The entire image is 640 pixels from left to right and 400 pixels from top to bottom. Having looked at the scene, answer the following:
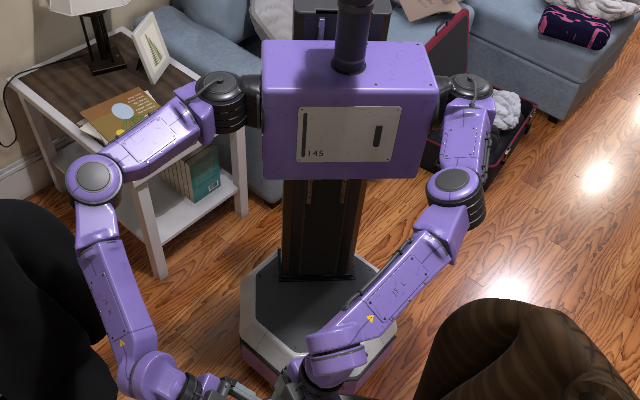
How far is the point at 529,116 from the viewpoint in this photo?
8.365 ft

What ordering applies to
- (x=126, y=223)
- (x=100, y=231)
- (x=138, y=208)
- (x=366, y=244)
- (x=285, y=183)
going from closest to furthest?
1. (x=100, y=231)
2. (x=285, y=183)
3. (x=138, y=208)
4. (x=126, y=223)
5. (x=366, y=244)

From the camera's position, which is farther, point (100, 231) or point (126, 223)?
point (126, 223)

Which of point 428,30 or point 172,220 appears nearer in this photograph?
point 172,220

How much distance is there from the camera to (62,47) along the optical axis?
2104 mm

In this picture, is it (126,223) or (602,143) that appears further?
(602,143)

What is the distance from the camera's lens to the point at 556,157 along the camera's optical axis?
2.685 meters

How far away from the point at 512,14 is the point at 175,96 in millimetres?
2097

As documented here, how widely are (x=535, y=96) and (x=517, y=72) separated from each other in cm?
14.6

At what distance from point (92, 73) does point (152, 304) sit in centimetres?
82.9

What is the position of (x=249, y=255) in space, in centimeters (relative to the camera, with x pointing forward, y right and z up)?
(220.3, -27.0, -21.2)

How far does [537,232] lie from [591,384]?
164.4 centimetres

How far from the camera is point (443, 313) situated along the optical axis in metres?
2.086

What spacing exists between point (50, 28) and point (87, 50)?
0.137 meters

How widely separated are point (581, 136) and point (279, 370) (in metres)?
1.948

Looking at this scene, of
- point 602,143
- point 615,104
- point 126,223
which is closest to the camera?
point 126,223

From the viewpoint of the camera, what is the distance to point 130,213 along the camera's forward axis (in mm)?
2075

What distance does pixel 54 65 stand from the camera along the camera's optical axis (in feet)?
6.621

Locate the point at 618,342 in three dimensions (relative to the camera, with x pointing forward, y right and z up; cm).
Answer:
(205.3, 106.5, -50.8)

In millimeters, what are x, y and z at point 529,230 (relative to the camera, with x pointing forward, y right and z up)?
(2376, 865, -126)

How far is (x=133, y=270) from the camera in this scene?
2.124 meters

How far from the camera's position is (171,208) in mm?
2103

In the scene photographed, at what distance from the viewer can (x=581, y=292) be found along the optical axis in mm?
2186
